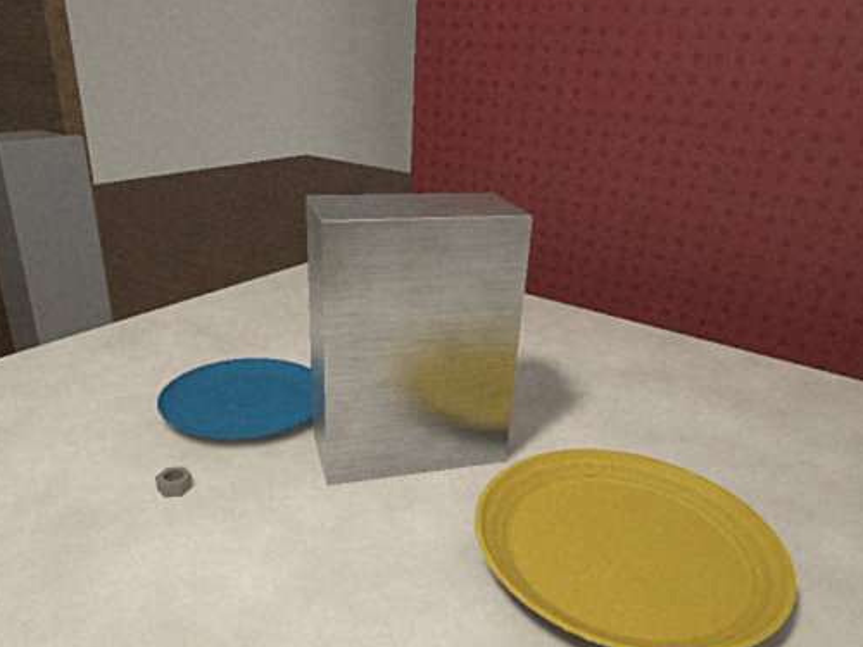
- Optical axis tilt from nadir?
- 68 deg
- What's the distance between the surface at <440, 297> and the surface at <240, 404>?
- 0.211 m
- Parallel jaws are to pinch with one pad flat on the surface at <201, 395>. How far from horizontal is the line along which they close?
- 88 deg
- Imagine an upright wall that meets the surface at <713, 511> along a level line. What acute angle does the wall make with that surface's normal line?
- 29 deg
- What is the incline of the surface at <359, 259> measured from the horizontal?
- 90 deg
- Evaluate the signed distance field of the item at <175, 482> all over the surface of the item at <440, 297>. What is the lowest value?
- 0.084 m
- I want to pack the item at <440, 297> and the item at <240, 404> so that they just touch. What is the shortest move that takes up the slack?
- 0.005 m
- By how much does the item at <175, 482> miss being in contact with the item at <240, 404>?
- 0.036 m
